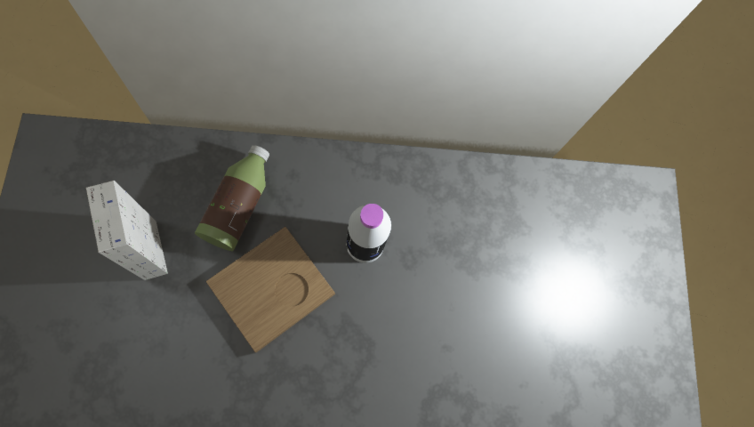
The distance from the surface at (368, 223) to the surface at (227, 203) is 22.7 centimeters.
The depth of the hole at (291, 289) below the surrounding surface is 0.4 centimeters.
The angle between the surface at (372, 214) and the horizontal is 0 deg.
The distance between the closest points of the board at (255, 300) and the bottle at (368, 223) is 5.4 centimeters.
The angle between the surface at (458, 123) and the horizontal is 90 deg.
